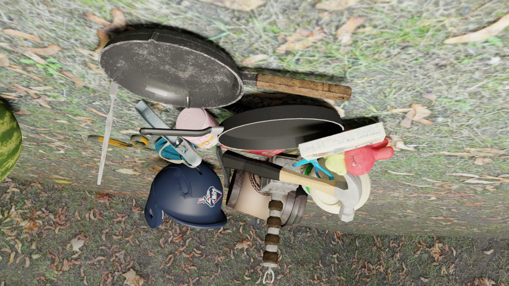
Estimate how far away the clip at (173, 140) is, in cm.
73.8
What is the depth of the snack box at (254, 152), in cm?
86.7
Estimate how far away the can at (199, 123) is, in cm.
70.9
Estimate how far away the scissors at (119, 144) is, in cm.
103.5
